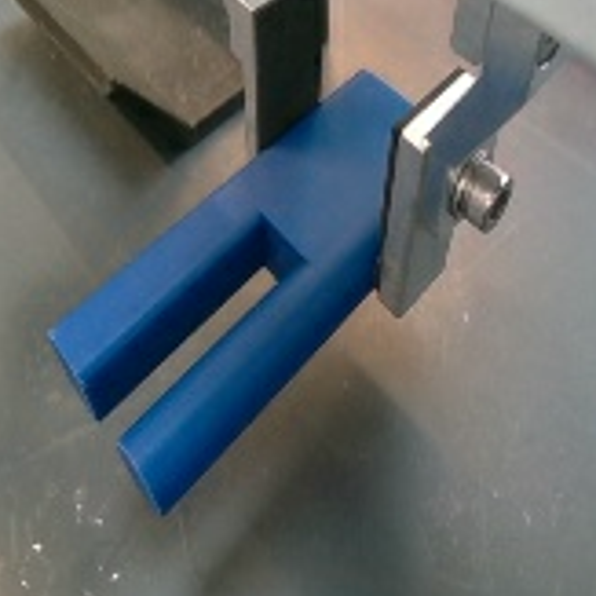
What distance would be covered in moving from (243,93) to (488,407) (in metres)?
0.139

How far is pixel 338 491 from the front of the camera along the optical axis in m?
0.160

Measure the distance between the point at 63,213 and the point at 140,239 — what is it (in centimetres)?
3.4

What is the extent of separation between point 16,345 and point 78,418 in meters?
0.034

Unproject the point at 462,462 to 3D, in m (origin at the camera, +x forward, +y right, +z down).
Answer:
(0.162, 0.047, 0.035)

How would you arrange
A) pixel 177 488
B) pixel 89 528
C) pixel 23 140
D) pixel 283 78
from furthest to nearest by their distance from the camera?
1. pixel 23 140
2. pixel 89 528
3. pixel 283 78
4. pixel 177 488

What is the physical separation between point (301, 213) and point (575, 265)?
0.113 m

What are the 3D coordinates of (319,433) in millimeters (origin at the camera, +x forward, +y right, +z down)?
(170, 7, 30)

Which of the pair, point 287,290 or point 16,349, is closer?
point 287,290

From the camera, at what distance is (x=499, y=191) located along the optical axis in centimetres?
10.9

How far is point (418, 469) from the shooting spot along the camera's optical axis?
0.162 metres

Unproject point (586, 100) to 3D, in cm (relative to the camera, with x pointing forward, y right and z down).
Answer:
(23.5, 11.9, -6.1)

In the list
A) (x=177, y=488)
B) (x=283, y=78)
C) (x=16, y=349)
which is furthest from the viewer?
(x=16, y=349)

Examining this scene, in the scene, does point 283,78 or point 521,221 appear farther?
point 521,221

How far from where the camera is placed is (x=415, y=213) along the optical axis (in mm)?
112

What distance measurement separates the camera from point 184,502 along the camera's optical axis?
0.529 ft

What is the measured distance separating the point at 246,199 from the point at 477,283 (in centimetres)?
9.4

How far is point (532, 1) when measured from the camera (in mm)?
62

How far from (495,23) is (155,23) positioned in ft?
0.670

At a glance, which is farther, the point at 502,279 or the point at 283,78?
the point at 502,279

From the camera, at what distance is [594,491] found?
0.512 feet

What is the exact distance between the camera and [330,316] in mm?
125

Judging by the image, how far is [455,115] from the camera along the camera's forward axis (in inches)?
4.12
